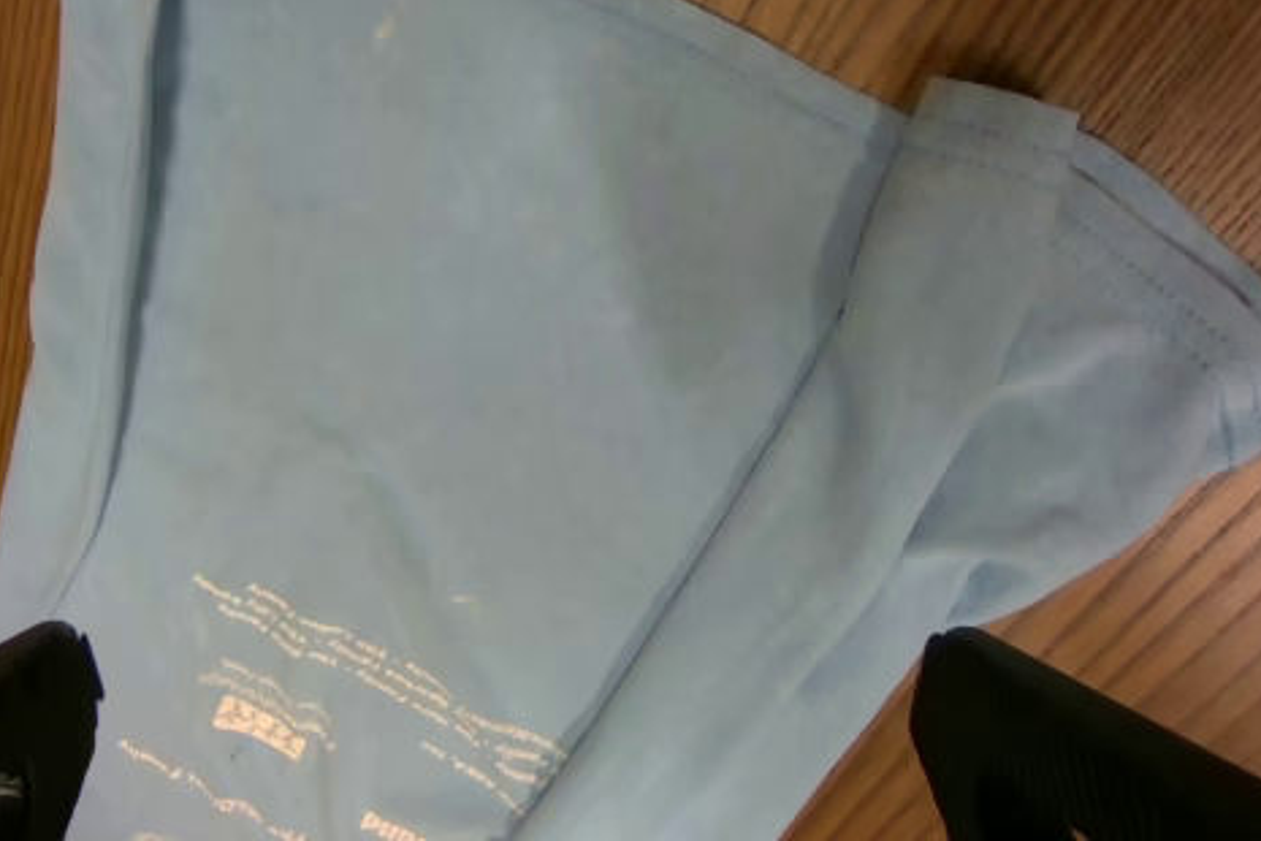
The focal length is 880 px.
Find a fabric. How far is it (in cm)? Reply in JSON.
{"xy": [611, 375], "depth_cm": 25.4}
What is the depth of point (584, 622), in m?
0.292
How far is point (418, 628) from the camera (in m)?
0.314
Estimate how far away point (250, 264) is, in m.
0.273
